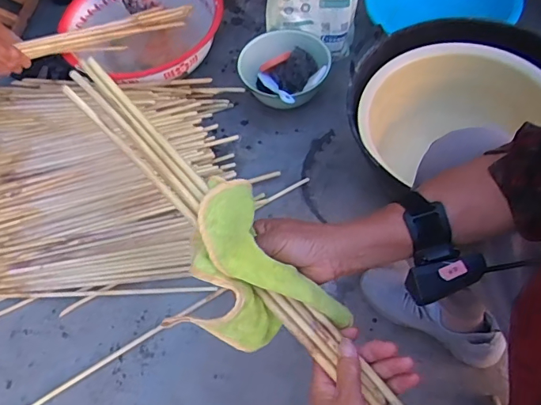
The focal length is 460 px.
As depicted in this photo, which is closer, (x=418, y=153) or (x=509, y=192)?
(x=509, y=192)

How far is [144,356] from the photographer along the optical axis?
806 mm

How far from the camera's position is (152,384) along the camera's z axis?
786mm

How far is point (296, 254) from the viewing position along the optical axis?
0.43m

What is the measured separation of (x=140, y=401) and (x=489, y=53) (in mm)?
854

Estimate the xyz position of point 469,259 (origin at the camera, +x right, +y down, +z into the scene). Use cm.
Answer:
(18.1, 5.2, 42.3)

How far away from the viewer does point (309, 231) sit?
0.43 meters

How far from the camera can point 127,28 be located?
99.1cm

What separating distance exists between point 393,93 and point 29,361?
81.8cm

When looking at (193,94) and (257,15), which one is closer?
(193,94)

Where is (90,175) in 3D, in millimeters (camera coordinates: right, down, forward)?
(-350, -53, 902)

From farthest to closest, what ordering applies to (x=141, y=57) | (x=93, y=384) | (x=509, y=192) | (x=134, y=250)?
(x=141, y=57), (x=134, y=250), (x=93, y=384), (x=509, y=192)

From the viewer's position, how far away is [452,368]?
0.74 m

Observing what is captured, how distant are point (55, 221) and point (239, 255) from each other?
24.38 inches

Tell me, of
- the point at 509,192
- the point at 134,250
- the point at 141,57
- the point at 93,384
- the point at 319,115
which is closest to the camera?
the point at 509,192

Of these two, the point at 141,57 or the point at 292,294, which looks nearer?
the point at 292,294

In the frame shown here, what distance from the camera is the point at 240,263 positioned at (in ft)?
1.34

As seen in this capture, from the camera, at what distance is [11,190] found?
2.972 ft

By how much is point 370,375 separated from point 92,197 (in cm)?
66.7

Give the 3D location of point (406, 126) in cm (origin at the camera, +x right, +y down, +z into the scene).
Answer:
(26.8, -15.0, 91.0)

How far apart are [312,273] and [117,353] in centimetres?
52.4

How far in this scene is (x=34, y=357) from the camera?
81.7cm

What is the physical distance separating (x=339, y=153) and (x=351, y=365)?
58.5 centimetres
